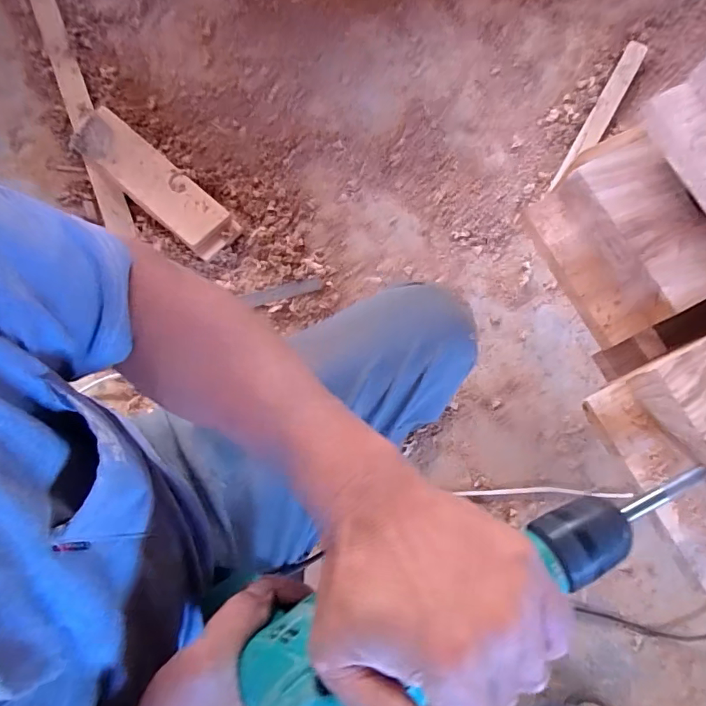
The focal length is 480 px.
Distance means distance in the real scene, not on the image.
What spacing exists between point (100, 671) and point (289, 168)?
3.195ft

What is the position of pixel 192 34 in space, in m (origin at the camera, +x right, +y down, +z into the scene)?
(-0.402, -0.798, 1.201)

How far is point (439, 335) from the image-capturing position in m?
0.454

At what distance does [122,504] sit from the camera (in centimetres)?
27.9

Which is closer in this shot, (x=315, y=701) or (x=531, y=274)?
(x=315, y=701)

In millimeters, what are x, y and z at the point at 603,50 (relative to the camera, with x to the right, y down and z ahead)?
(625, -755, 1196)

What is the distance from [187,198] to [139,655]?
890 mm

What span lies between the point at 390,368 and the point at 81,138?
3.209 feet

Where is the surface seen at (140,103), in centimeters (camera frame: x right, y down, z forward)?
(-49.0, -57.5, 110.8)

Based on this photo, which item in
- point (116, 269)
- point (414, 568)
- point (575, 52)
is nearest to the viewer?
point (414, 568)

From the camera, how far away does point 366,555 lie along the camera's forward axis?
0.719 ft

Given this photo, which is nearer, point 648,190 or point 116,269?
point 116,269

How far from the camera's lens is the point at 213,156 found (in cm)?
106.9

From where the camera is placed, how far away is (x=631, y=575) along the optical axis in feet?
2.823

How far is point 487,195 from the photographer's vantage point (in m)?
1.053

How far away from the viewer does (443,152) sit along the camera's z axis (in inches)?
42.64

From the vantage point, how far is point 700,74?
1.004 feet

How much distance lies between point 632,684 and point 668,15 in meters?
1.479

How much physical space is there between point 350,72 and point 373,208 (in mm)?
356

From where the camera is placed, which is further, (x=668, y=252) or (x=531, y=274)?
(x=531, y=274)

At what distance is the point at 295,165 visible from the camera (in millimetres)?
1083

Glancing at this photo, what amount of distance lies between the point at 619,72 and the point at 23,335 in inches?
52.89

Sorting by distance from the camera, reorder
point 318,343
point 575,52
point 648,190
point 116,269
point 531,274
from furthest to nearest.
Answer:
point 575,52, point 531,274, point 318,343, point 648,190, point 116,269
